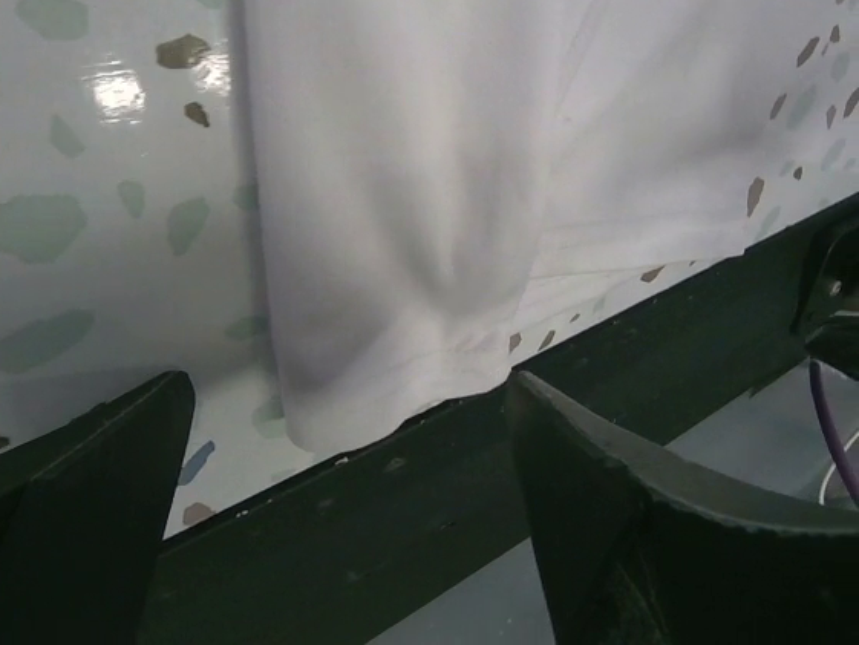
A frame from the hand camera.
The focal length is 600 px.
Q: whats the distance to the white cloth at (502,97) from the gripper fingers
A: 8.8 cm.
